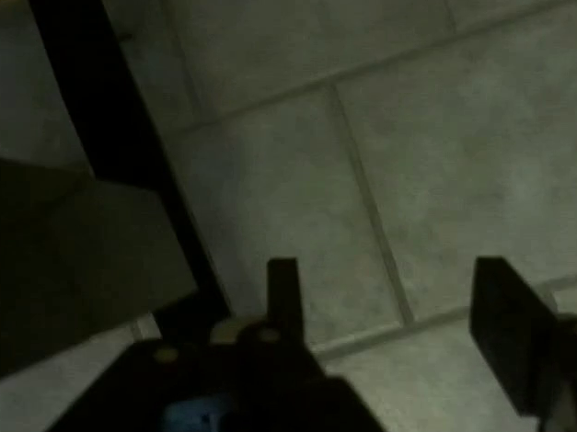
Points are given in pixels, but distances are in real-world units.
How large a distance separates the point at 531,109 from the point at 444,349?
0.30 m

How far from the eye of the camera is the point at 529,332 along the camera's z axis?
0.14 metres

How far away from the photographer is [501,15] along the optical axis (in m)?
0.79

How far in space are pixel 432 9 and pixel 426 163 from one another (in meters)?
0.18

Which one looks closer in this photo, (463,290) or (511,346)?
(511,346)

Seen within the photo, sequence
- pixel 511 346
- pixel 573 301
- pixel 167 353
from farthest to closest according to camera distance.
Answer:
1. pixel 573 301
2. pixel 511 346
3. pixel 167 353

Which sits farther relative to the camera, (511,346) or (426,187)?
(426,187)

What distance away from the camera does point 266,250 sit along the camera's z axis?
81.6 cm

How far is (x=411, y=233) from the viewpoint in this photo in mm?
803

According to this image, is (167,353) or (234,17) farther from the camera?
(234,17)

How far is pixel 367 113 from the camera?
805mm

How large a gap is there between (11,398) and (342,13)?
2.049 ft

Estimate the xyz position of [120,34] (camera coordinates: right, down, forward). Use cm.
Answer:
(-20.7, -22.3, 82.1)

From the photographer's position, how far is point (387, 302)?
0.81m

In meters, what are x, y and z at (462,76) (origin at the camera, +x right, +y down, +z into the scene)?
(0.204, -0.164, 0.797)

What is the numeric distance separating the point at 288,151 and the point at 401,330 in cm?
25.2

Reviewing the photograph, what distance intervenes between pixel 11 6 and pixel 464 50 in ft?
1.78

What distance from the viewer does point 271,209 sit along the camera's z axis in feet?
2.67

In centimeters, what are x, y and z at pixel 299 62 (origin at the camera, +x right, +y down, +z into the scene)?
(1.3, -18.6, 80.9)

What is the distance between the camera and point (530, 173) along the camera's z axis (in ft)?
2.60

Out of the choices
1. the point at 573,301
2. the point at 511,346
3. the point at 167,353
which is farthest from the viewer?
the point at 573,301

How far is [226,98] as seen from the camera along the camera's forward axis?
81.5 centimetres
